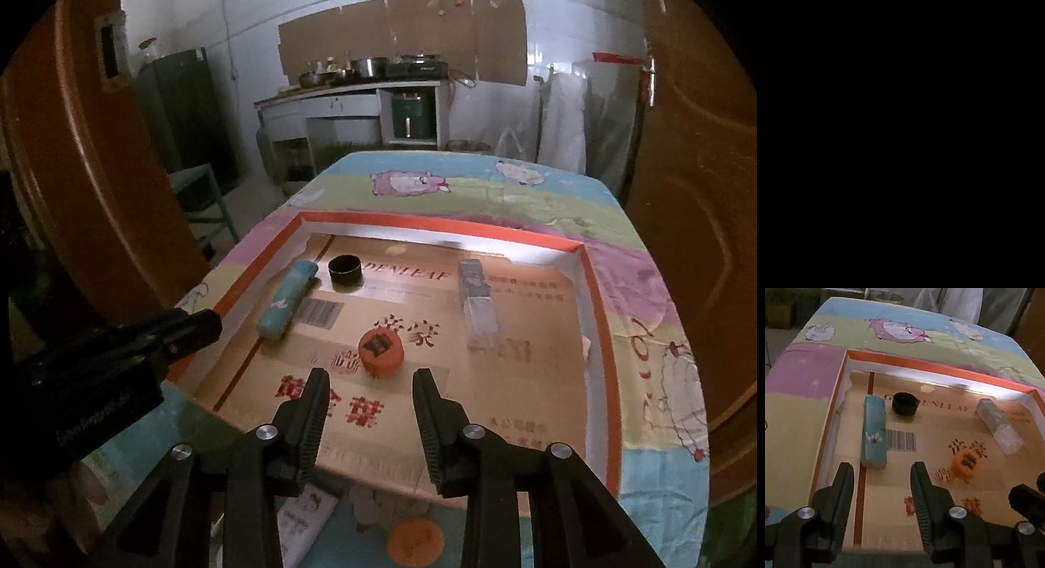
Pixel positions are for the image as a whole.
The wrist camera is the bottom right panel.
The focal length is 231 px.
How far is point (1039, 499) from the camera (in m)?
0.113
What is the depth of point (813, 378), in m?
0.281
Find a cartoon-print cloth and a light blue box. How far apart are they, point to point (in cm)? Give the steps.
Cartoon-print cloth: at (796, 387), depth ~ 26.3 cm
Light blue box: at (874, 433), depth ~ 21.7 cm
Offset across the image ~ 10.9 cm
Depth offset = 26.3 - 21.7 = 4.6 cm
Straight-line distance = sqrt(offset across the image**2 + depth offset**2) = sqrt(10.9**2 + 4.6**2) = 11.8 cm
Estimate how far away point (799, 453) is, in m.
0.200
